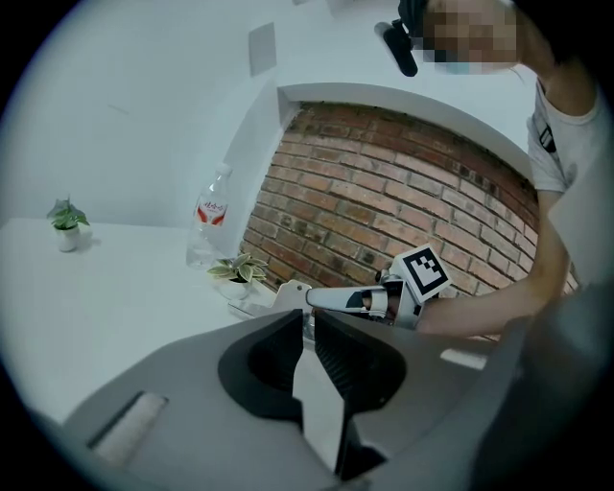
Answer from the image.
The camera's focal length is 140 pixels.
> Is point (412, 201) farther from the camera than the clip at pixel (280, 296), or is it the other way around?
point (412, 201)
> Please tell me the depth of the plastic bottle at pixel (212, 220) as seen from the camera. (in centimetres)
24.8
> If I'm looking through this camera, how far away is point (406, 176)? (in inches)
15.6
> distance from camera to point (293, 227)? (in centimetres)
52.6
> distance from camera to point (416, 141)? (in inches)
14.7
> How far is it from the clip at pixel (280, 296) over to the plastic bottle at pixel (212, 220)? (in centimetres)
19.6
